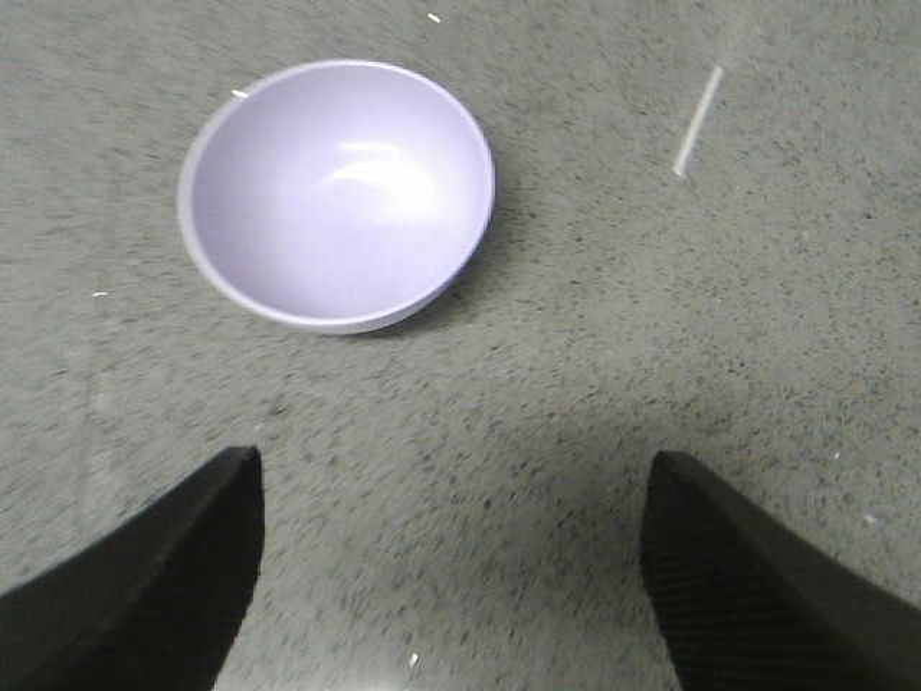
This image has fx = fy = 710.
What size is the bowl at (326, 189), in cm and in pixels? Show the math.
Real span ≈ 13.5 cm
Opposite edges: (192, 145), (479, 241)
Span in pixels = sqrt((479 - 192)^2 + (241 - 145)^2) = 303 px
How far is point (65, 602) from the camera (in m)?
0.072
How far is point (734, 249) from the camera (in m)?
0.363
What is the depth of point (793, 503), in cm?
31.4
